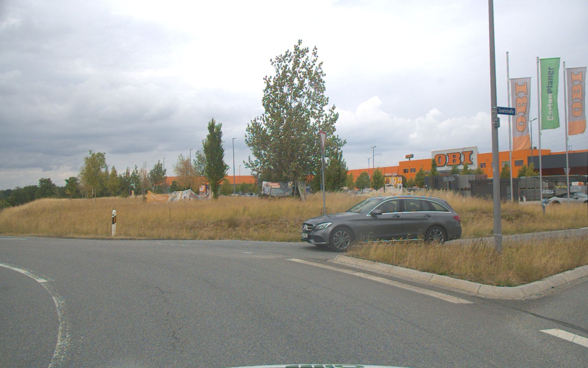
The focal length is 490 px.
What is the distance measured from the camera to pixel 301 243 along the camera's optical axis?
15607 mm

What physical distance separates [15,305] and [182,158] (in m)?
62.2

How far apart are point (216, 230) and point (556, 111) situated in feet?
83.1

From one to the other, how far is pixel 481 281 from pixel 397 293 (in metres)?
1.47

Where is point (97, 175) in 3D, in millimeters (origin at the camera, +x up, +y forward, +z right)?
(572, 53979, -21987)

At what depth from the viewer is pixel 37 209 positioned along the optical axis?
37734 mm

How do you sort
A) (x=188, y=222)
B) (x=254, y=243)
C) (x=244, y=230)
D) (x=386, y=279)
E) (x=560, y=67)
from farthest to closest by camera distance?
(x=560, y=67) → (x=188, y=222) → (x=244, y=230) → (x=254, y=243) → (x=386, y=279)

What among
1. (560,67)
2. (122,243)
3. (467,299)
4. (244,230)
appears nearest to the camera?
(467,299)

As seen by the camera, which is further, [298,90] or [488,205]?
[298,90]

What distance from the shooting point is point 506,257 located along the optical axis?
10004 millimetres

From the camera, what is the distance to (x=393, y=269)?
9253mm

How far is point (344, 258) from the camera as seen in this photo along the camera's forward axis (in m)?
10.8

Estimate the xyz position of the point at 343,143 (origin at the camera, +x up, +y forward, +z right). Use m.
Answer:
(2.50, 34.85, 3.17)

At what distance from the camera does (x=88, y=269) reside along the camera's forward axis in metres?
10.1

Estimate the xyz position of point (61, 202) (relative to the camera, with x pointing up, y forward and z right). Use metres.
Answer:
(-1.66, 39.64, -19.03)

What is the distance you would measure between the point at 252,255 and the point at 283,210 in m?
9.79

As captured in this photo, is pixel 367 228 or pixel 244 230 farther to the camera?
pixel 244 230

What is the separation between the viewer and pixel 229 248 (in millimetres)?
13518

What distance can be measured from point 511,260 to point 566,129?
96.3 ft

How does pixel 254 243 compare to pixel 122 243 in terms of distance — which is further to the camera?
pixel 122 243

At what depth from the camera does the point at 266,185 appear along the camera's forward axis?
34671 millimetres

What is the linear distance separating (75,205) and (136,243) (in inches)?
965

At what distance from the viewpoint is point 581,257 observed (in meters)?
9.60
